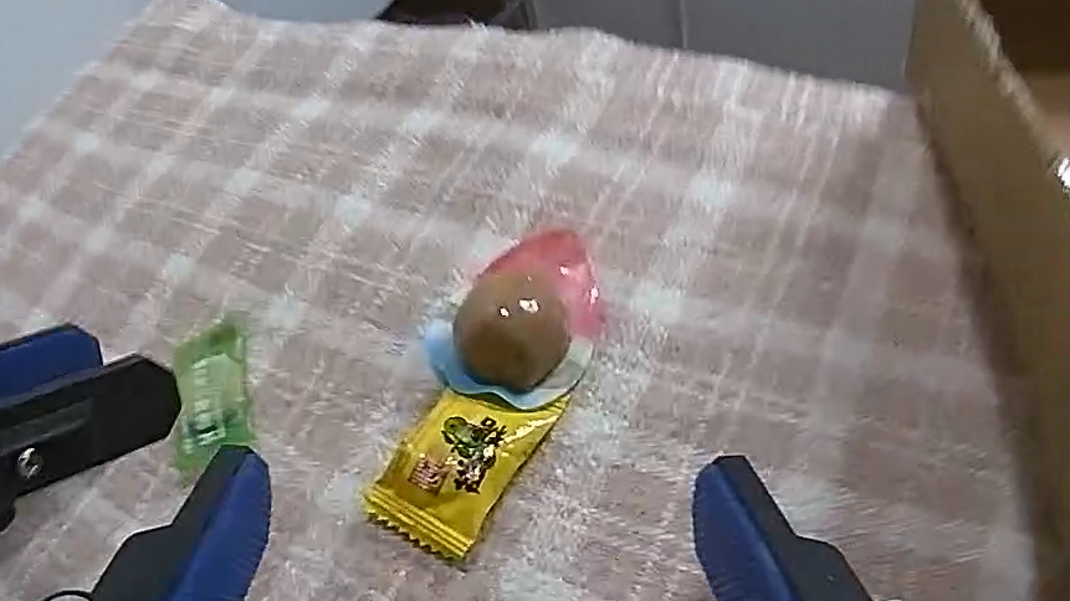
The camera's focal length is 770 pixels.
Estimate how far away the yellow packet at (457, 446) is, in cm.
16.6
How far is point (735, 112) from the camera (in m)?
0.214
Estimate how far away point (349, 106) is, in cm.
26.0
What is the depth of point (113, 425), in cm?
13.5
